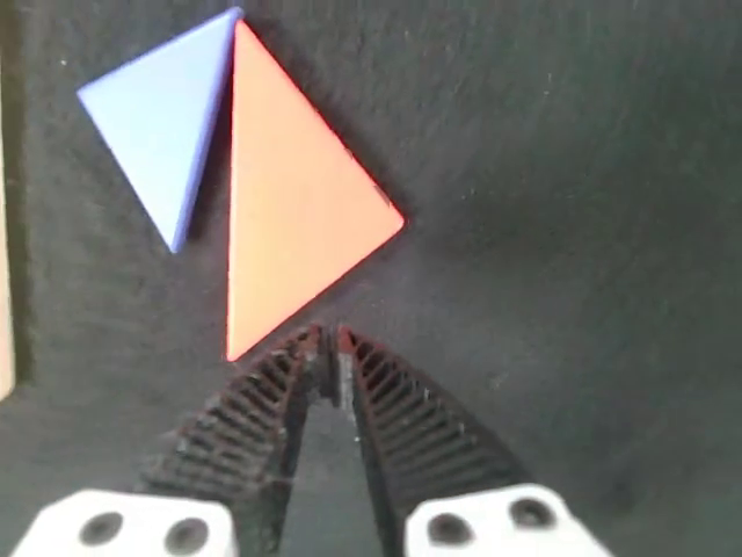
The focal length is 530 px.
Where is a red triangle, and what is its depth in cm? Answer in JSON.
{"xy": [310, 215], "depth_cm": 15.1}
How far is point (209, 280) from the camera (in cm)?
15.8
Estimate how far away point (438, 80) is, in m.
0.14
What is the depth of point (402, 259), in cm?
15.7
